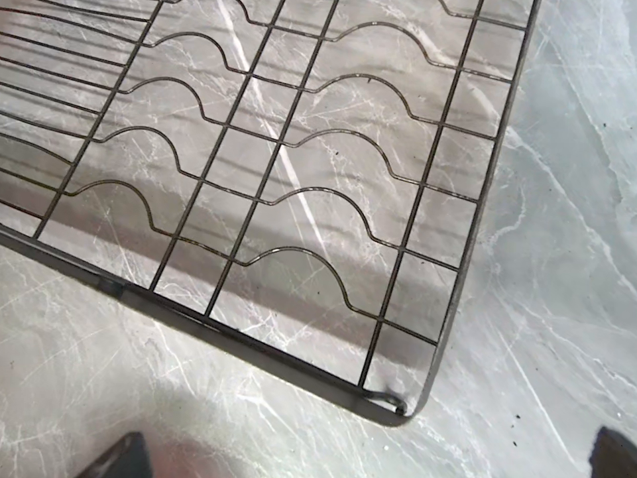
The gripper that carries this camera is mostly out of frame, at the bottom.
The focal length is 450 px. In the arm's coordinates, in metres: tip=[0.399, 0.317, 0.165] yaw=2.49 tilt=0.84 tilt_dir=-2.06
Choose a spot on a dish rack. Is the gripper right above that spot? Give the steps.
Dish rack: pixel (183, 67)
Spot straight below the gripper: (416, 410)
Error right in the image ≈ -0.159 m
Error up in the image ≈ 0.211 m
Image right, in the arm's axes = (cos(yaw), sin(yaw)) = (cos(2.49), sin(2.49)) = (-0.795, 0.606)
Image up, in the arm's axes = (-sin(yaw), cos(yaw)) = (-0.606, -0.795)
Move = error right × image right + error up × image up = -0.159 × (-0.795, 0.606) + 0.211 × (-0.606, -0.795) = (-0.001, -0.264) m
New position = tip + move = (0.399, 0.317) + (-0.001, -0.264) = (0.398, 0.053) m
Length of the move = √((-0.001)² + (-0.264)²) = 0.264 m
Lined up (within 0.02 m)? 0.264 ≥ 0.02, so no
